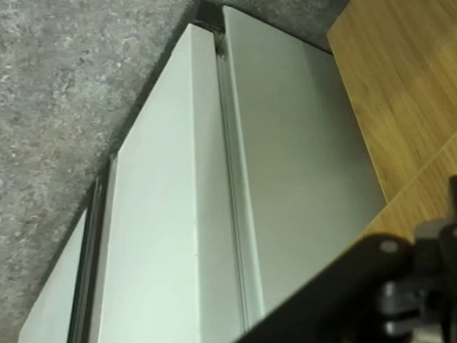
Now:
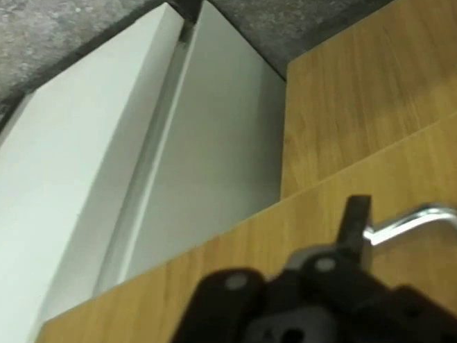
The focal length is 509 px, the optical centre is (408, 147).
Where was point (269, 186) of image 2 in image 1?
[361, 161]
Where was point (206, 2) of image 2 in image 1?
[226, 7]
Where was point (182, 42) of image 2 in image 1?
[221, 55]
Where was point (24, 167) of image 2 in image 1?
[136, 227]
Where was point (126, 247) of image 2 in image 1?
[252, 269]
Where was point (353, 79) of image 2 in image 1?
[396, 23]
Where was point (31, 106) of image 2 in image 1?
[119, 169]
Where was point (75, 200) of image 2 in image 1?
[189, 243]
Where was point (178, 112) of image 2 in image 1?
[245, 124]
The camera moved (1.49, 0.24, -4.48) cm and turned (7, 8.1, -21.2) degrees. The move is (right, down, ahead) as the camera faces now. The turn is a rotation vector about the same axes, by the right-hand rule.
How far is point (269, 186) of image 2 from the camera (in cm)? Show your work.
Same point in image 1: (361, 161)
Lens distortion: small
With the camera's turn undone = (361, 161) rotated by (-7, -8.1, 21.2) degrees = (274, 191)
Shift in x = 274 - 269 = 5 px, too small to triangulate
Depth ≈ 77.5 cm
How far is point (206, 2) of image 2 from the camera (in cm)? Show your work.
Same point in image 1: (226, 7)
Lens distortion: small
With the camera's turn undone = (226, 7) rotated by (-7, -8.1, 21.2) degrees = (204, -5)
Shift in y = -5 - 2 = -7 px, too small to triangulate
Depth ≈ 87.8 cm
